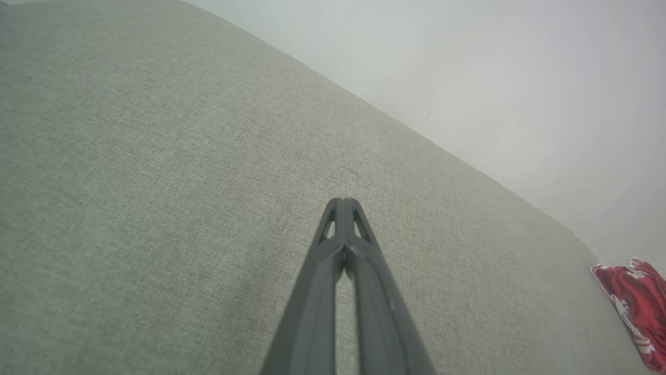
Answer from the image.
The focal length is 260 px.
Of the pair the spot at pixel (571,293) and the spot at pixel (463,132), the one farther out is the spot at pixel (463,132).
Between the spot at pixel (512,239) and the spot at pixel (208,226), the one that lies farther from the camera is the spot at pixel (512,239).
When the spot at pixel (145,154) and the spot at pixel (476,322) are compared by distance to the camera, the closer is the spot at pixel (145,154).
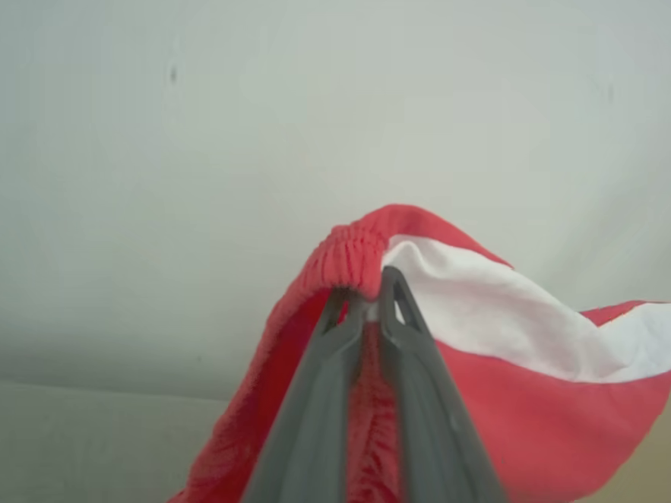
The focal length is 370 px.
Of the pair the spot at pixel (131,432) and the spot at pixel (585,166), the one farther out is the spot at pixel (585,166).
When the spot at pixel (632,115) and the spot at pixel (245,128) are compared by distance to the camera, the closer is the spot at pixel (245,128).
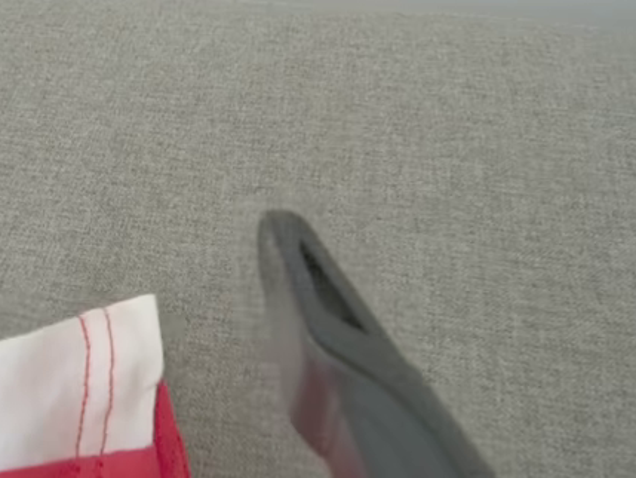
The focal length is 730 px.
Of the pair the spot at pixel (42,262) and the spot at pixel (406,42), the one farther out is the spot at pixel (406,42).
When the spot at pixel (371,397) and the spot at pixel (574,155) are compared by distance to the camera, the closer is the spot at pixel (371,397).
